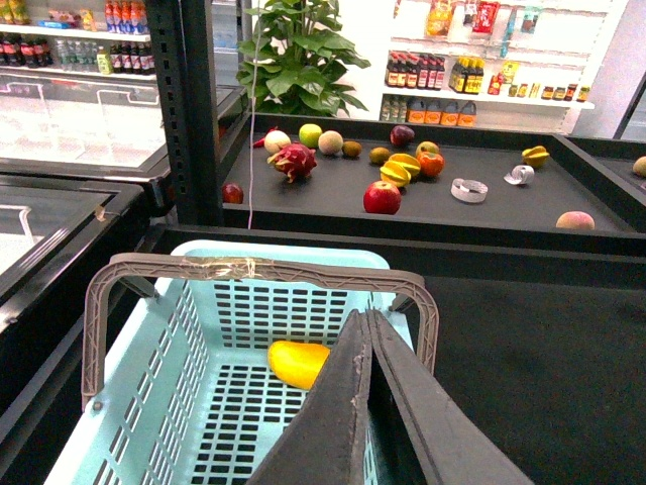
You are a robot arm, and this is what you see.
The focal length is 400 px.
Operator: What's the spatial distance between the basket at [163, 384] and the mango at [298, 362]? Tell me briefly.
Robot: Roughly 191 mm in a straight line.
Operator: Can you tell me which is farther away, the mango at [298, 362] or the basket at [163, 384]? Tell me briefly.
Robot: The mango is the more distant one.
Operator: Please report the distance between the lens and point [210, 385]. Tell me briefly.
Robot: Approximately 579 mm.
Operator: What's the front-to-back distance from point [155, 219] to point [576, 158], relative to the camera? Tell me briefly.
Robot: 541 mm.
Operator: What's the camera depth reading for point [259, 228]? Tell me briefly.
Robot: It's about 917 mm away.
Operator: please estimate depth for point [143, 401]
Tell me briefly.
Robot: Maybe 401 mm.
Operator: Estimate the camera's range to point [332, 151]. Tell me briefly.
Robot: It's roughly 1378 mm from the lens.
Operator: How far does point [409, 364] sit from point [143, 401]? Tell me briefly.
Robot: They're about 402 mm apart.
